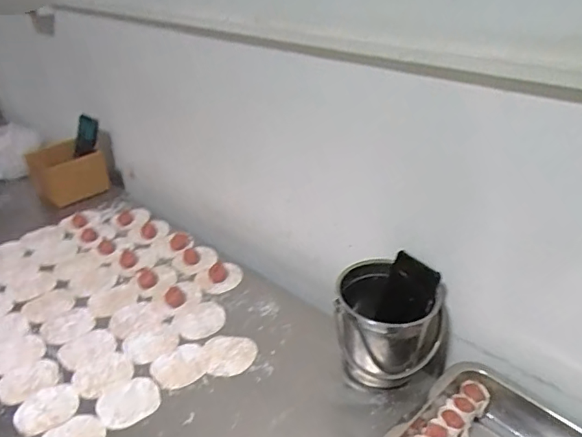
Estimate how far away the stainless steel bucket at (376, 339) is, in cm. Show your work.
Edges: (388, 259), (388, 388)
Actual size ≈ 18.0 cm
Size in the image = 388 − 259 = 129 px
Focal length ≈ 490 px
Depth = focal length × actual size ÷ size in the image = 490 × 18.0 ÷ 129 = 68.4 cm
